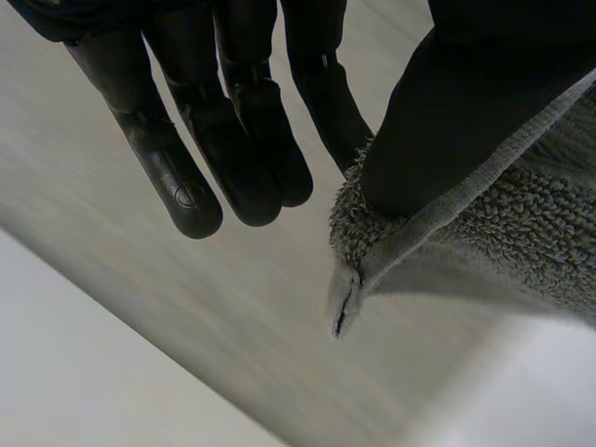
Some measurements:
**How far would I have to move to get from the point at (370, 306) to the point at (375, 27) in a straight line?
(A) 10.7 cm (B) 5.7 cm (C) 20.1 cm (D) 38.0 cm**
(D)

**Range to the point at (283, 314)?
(A) 107.3 cm (B) 54.8 cm**
(B)

**distance from camera to the point at (181, 371)?
(A) 76.9 cm (B) 54.4 cm**
(B)

**Estimate the distance that separates the point at (408, 392) and the point at (573, 442).
(A) 39.4 cm (B) 74.8 cm (C) 20.7 cm (D) 10.9 cm**
(C)

**Quick one: depth of the point at (375, 27)?
(A) 51.4 cm (B) 14.9 cm (C) 95.3 cm (D) 27.7 cm**
(A)

